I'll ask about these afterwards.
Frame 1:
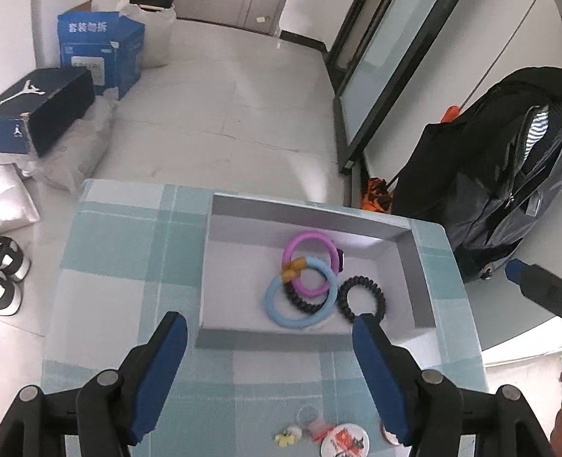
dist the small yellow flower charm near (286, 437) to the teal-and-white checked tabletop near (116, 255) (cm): 19.5
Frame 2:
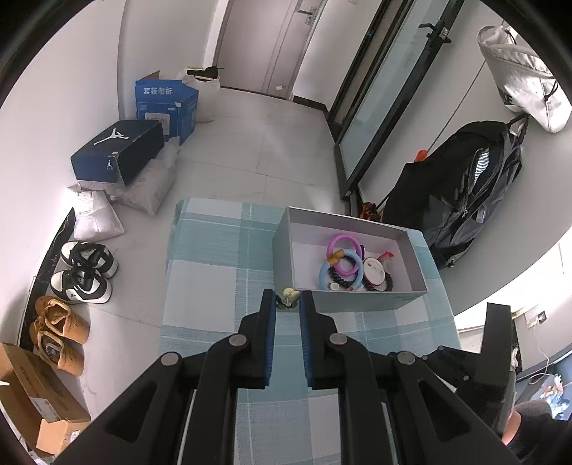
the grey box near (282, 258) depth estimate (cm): 22.3
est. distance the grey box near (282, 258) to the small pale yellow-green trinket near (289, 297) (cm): 10.3
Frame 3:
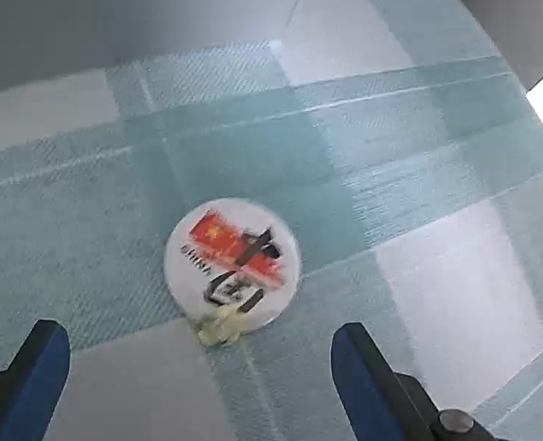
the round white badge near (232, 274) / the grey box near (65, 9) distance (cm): 9.7
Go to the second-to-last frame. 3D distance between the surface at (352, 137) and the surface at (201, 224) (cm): 119.6
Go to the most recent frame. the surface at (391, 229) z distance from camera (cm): 16.9
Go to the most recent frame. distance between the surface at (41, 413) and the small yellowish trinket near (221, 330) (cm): 5.9
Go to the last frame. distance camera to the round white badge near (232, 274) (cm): 13.7
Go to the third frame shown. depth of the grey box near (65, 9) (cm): 11.9
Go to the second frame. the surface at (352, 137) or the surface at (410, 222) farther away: surface at (352, 137)
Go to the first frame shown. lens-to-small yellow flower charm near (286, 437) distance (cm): 17.4
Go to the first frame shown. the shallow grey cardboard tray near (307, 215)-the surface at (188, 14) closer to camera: shallow grey cardboard tray near (307, 215)
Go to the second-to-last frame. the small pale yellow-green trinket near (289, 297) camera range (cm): 12.2
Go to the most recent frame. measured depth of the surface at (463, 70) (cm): 22.1
